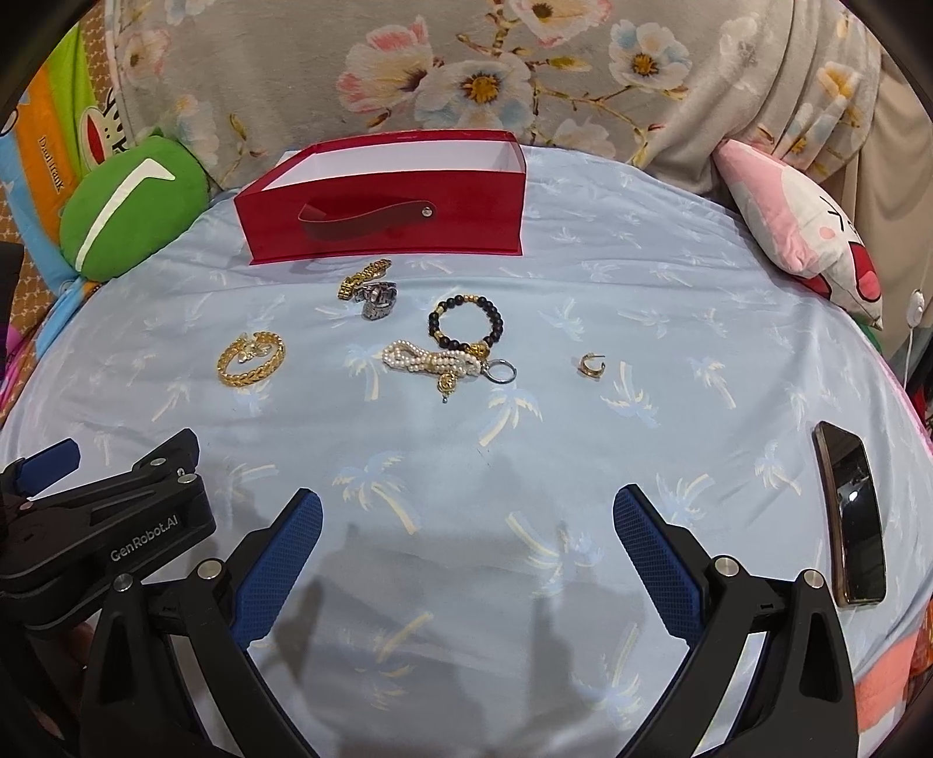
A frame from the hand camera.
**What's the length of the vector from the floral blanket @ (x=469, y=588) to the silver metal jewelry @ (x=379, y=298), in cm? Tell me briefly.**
About 23.1 centimeters.

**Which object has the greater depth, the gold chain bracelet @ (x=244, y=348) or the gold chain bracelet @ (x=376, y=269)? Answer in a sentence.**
My answer is the gold chain bracelet @ (x=376, y=269).

